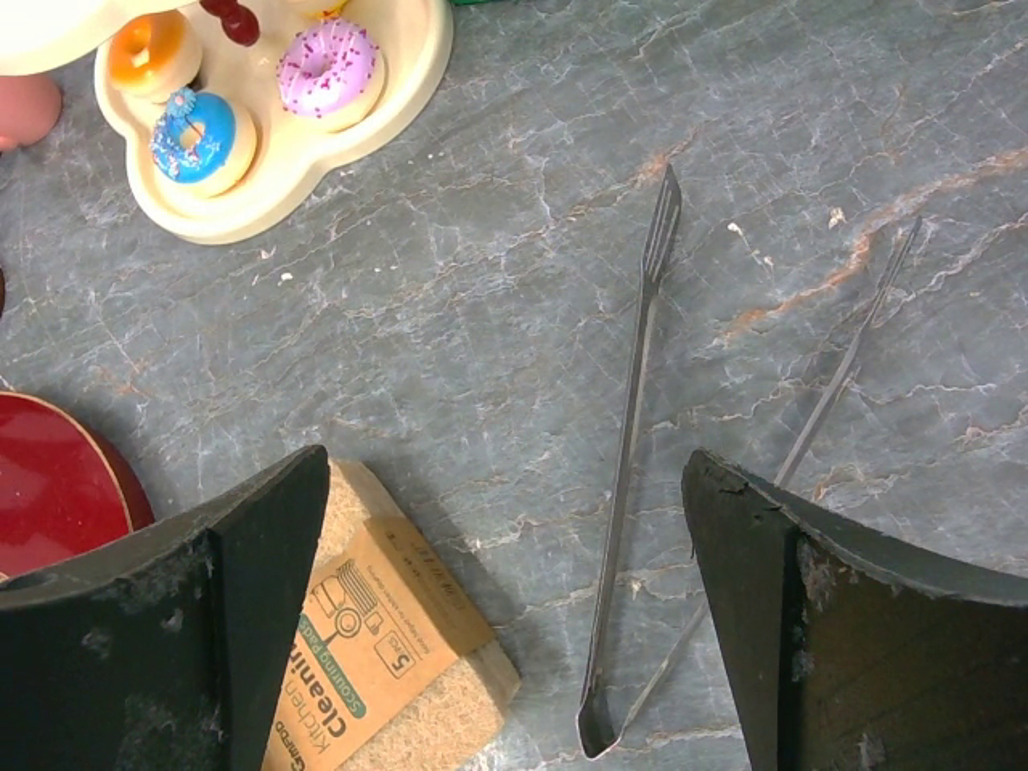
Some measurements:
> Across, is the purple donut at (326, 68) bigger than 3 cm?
yes
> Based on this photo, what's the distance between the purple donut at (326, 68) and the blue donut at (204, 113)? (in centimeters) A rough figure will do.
approx 9 cm
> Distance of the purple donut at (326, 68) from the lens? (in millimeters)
Estimated at 381 mm.
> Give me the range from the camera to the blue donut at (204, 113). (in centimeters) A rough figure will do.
Its depth is about 40 cm.
